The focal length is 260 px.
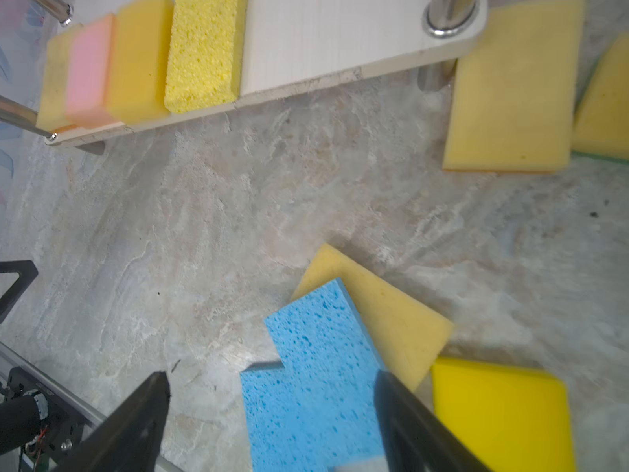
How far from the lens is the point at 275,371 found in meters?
0.25

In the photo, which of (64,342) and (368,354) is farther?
(64,342)

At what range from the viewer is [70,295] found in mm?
357

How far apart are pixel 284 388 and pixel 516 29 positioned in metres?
0.33

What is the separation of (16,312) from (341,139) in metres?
0.61

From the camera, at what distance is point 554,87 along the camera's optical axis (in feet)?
0.69

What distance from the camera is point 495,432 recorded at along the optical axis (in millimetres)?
194

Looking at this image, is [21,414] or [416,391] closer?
[416,391]

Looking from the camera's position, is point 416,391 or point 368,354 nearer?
point 368,354

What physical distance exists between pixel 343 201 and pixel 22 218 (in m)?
0.59

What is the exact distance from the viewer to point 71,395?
33.4 centimetres

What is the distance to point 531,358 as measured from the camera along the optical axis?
21.7 cm

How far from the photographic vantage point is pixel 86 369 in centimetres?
33.2

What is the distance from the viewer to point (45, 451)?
1.080ft

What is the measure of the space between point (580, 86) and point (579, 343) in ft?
0.56

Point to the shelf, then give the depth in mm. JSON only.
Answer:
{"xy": [321, 44], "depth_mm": 212}

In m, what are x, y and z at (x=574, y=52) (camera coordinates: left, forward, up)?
(-0.172, 0.211, 0.116)

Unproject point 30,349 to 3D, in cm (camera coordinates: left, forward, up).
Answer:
(47.9, 37.3, -18.1)
